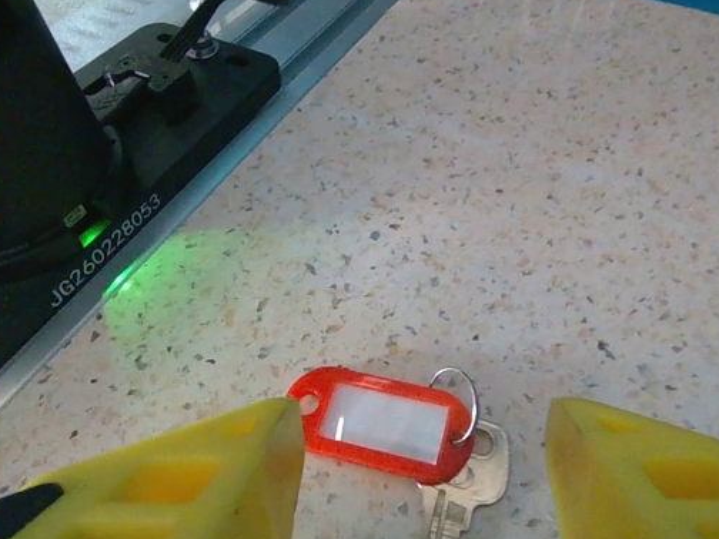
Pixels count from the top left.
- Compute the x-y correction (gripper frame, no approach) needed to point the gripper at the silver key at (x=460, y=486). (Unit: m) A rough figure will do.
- 0.01 m right and 0.04 m down
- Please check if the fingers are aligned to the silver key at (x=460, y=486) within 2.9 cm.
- no
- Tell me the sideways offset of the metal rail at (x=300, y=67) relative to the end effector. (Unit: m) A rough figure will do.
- 0.05 m left
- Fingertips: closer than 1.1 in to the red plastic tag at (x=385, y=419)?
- no
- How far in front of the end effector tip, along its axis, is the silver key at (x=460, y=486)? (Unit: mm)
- 22 mm
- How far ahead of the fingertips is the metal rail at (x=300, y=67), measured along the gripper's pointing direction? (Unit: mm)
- 174 mm
